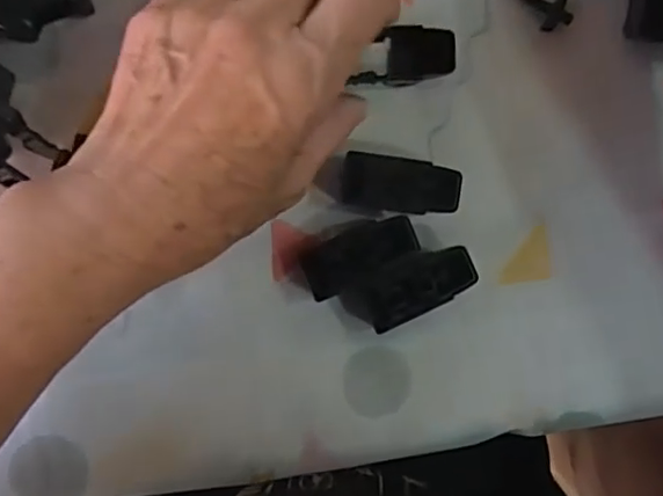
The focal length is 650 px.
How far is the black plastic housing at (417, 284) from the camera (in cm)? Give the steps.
Opposite edges: (346, 309), (468, 251)
Real size ≈ 5.9 cm
Apparent size = √((468 − 346)² + (309 − 251)²) = 135 px
Distance from the camera = focal length × real size ÷ apparent size = 650 × 5.9 ÷ 135 = 28.4 cm
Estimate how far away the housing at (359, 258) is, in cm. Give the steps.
Opposite edges: (306, 280), (412, 225)
Real size ≈ 5.2 cm
Apparent size = √((412 − 306)² + (280 − 225)²) = 119 px
Distance from the camera = focal length × real size ÷ apparent size = 650 × 5.2 ÷ 119 = 28.4 cm
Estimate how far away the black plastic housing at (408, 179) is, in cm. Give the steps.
Opposite edges: (341, 176), (460, 193)
Real size ≈ 5.3 cm
Apparent size = √((460 − 341)² + (193 − 176)²) = 120 px
Distance from the camera = focal length × real size ÷ apparent size = 650 × 5.3 ÷ 120 = 28.7 cm
